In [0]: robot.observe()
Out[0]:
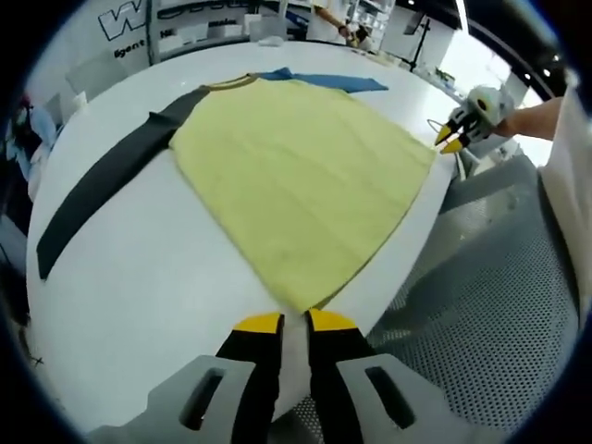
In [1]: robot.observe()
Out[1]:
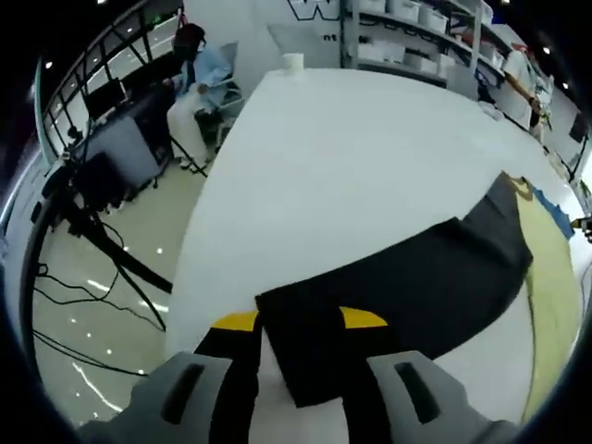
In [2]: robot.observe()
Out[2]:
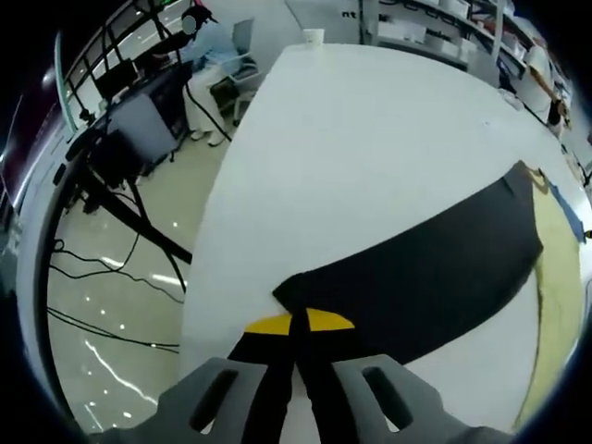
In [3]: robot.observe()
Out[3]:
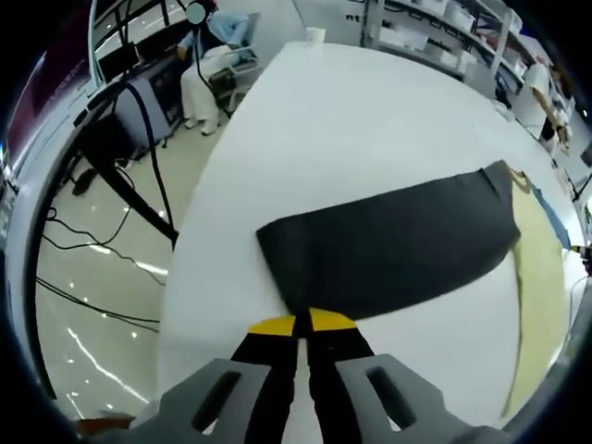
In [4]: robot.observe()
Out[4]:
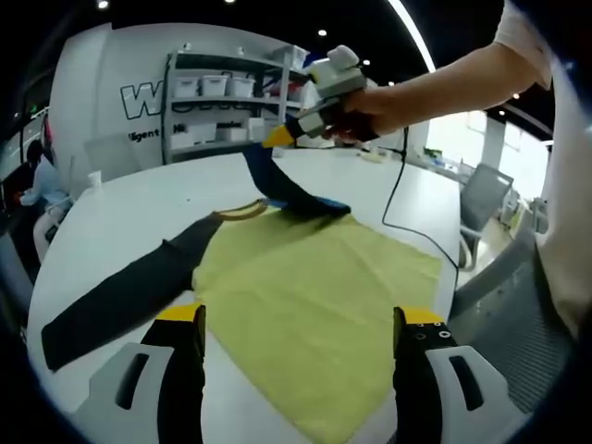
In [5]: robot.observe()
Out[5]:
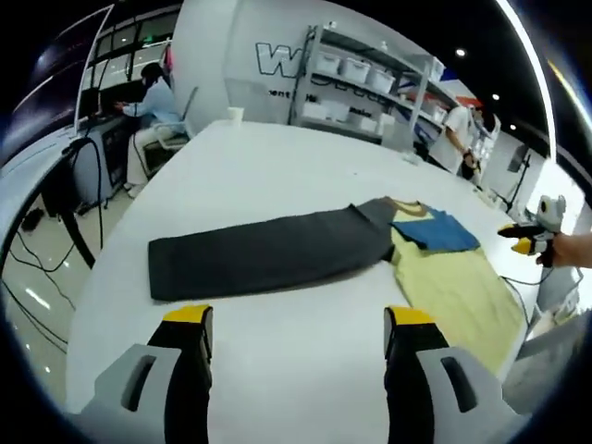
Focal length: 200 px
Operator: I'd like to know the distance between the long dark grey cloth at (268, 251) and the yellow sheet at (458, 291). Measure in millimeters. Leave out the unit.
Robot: 301
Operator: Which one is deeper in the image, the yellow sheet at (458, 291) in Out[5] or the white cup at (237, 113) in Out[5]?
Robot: white cup
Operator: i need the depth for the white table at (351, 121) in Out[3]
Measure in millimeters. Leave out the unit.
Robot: 240
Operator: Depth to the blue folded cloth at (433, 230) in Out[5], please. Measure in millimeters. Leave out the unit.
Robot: 357
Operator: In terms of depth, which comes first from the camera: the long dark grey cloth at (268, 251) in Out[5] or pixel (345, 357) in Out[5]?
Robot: pixel (345, 357) in Out[5]
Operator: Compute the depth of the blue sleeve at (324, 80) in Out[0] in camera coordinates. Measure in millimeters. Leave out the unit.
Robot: 401
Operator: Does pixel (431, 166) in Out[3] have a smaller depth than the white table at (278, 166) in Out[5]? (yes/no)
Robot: yes
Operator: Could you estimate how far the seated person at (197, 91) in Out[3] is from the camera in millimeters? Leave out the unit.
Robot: 1279
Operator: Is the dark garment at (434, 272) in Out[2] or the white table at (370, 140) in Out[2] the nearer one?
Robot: dark garment
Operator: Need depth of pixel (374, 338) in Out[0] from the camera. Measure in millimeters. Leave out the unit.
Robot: 137
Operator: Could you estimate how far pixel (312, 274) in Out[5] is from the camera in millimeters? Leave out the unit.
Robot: 213
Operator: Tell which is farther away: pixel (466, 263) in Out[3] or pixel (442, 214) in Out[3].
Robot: pixel (442, 214) in Out[3]
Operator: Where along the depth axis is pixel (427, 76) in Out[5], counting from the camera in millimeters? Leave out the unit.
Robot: 1620
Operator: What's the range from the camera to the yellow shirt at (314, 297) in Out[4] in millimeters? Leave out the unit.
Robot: 238
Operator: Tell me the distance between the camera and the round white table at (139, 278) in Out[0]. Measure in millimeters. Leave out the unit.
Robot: 124
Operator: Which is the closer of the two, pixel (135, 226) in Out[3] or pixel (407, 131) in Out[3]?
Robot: pixel (407, 131) in Out[3]
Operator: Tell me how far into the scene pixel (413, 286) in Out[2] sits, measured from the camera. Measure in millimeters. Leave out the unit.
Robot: 125
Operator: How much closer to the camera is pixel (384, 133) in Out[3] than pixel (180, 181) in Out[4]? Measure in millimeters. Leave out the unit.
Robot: 363
